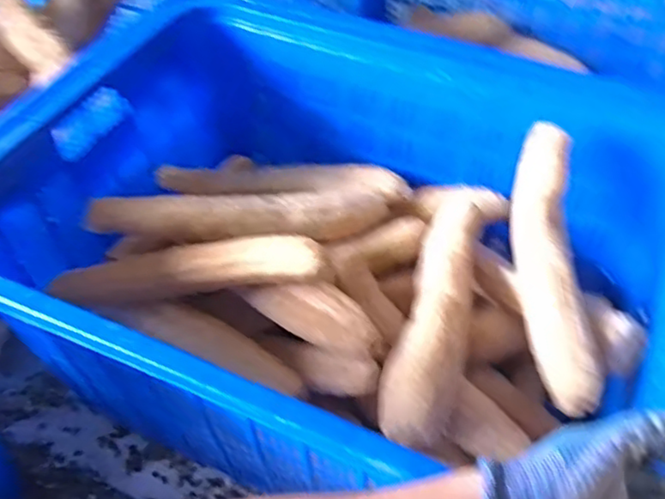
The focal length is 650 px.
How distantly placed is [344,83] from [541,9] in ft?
2.25

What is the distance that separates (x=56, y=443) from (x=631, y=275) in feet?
2.84

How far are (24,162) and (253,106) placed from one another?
1.359 feet

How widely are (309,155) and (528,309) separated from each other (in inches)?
17.34

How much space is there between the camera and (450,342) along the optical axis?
30.06 inches

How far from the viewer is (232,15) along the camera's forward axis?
1.00 m

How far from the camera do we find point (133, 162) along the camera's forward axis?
1007 millimetres

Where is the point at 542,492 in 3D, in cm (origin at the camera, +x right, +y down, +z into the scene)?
(12.4, 14.3, 37.8)

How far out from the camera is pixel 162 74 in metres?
0.99

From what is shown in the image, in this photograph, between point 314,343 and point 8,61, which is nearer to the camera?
point 314,343

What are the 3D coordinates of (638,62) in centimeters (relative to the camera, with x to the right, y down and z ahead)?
(64.2, -39.1, 135.2)

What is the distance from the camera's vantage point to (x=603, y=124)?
0.86m

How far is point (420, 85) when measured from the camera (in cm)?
90.0

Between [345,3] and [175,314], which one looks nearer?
[175,314]

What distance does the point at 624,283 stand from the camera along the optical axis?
917 mm

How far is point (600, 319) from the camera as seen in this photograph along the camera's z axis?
0.76m

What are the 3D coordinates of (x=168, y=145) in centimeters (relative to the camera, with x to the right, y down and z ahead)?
(-26.0, -16.5, 105.5)

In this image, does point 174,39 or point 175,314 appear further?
point 174,39

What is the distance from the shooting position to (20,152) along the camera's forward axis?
2.685 feet

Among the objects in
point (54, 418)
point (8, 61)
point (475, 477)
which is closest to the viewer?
point (475, 477)

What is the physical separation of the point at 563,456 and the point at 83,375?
0.66 m

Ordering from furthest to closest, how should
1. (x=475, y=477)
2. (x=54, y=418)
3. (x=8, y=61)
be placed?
(x=8, y=61), (x=54, y=418), (x=475, y=477)

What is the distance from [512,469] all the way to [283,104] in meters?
0.89
